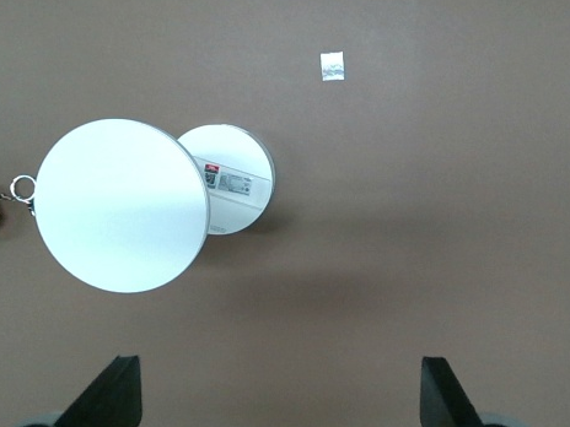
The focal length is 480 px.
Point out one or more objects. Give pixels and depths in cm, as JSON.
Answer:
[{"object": "disc", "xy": [122, 204], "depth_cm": 31.9}]

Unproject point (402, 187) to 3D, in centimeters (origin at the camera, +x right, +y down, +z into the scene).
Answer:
(13.1, -3.0, 52.6)

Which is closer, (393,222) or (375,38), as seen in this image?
(375,38)

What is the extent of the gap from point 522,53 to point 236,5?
313mm

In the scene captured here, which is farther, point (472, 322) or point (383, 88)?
point (472, 322)

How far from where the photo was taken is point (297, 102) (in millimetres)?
515

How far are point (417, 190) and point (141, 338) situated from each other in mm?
363

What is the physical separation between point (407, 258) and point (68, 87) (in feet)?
1.385

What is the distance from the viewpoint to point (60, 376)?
0.591 m

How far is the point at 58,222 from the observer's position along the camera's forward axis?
1.063ft

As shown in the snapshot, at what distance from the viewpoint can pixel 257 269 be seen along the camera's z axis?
553 millimetres

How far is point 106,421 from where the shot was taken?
0.432 feet

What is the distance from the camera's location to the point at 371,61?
0.502 m

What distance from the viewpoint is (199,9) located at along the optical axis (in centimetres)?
50.2

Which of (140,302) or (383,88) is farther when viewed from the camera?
(140,302)

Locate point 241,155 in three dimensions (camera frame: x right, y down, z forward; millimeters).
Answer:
(-45, -61, 498)

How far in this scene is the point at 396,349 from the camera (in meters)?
0.561

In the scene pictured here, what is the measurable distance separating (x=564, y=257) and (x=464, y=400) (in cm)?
49.1
